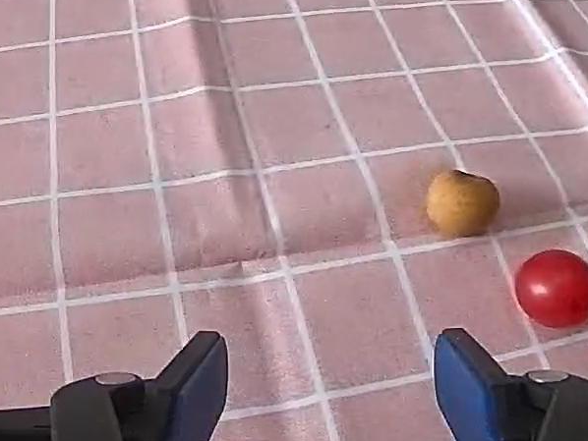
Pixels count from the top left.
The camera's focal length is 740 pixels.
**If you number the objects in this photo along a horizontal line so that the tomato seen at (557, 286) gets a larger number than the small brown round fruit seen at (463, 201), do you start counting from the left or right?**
left

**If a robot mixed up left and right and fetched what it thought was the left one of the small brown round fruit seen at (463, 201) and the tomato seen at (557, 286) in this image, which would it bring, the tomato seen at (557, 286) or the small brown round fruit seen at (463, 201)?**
the tomato

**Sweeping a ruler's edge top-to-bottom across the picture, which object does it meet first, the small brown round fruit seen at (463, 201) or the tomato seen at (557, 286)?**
the small brown round fruit

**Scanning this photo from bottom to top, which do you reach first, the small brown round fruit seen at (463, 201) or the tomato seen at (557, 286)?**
the tomato

